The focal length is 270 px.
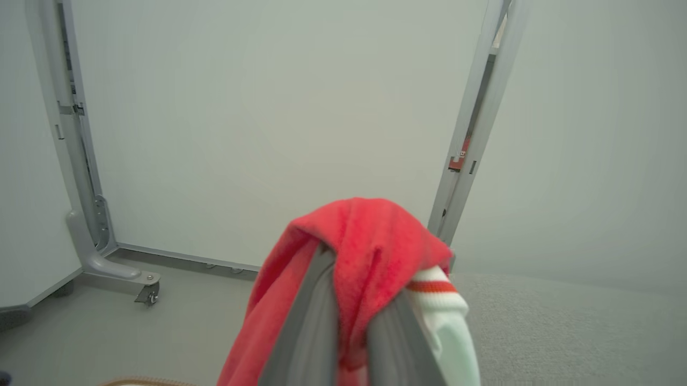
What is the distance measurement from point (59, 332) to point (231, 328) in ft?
1.437

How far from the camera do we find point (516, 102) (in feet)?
2.008

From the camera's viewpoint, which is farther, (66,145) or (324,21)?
(66,145)

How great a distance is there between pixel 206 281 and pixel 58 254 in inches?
15.56

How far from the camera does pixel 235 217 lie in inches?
31.66

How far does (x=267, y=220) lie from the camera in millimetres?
797

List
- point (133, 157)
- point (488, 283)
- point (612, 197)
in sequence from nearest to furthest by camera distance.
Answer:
point (488, 283) → point (612, 197) → point (133, 157)

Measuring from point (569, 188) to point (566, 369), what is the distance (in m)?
0.559

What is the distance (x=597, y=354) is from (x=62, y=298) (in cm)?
124.1

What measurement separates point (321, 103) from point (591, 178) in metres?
0.717

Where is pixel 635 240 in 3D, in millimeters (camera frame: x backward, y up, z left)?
(-702, -81, -823)

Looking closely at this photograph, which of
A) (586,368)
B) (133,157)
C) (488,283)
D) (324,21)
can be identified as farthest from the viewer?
(133,157)

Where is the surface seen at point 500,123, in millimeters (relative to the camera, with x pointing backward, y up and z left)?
(-636, 218, -380)

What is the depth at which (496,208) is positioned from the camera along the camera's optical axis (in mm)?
717

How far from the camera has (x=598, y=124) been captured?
60.5 centimetres

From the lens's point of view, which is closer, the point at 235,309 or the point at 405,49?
the point at 405,49

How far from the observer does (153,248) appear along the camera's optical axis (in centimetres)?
88.0

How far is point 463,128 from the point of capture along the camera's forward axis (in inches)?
25.75

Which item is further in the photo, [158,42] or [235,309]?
[235,309]

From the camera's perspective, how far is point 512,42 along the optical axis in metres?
0.567

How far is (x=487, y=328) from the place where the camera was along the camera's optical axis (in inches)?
14.17

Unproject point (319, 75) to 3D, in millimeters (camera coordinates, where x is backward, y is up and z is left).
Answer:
(-634, 331, 60)

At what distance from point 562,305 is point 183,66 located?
94.1 cm
